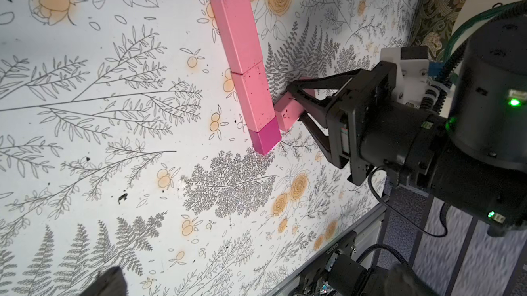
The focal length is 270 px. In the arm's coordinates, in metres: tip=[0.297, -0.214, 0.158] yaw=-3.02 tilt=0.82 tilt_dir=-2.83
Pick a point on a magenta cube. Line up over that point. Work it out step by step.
Magenta cube: pixel (266, 140)
Where the gripper would land: (109, 157)
Gap right in the image ≈ 0.142 m
Gap up in the image ≈ -0.023 m (measured in the arm's xy plane; from this camera angle, the point appears above the landing spot)
Image right, in the arm's axes = (cos(yaw), sin(yaw)) = (cos(-3.02), sin(-3.02)) = (-0.993, -0.121)
Image up, in the arm's axes = (-sin(yaw), cos(yaw)) = (0.121, -0.993)
Move = gap right · image right + gap up · image up = 0.142 · (-0.993, -0.121) + (-0.023) · (0.121, -0.993) = (-0.144, 0.006) m
Goal = tip + move = (0.297, -0.214) + (-0.144, 0.006) = (0.153, -0.208) m
Distance to move = √((-0.144)² + 0.006²) = 0.144 m
Already lined up (within 0.02 m)? 0.144 ≥ 0.02, so no
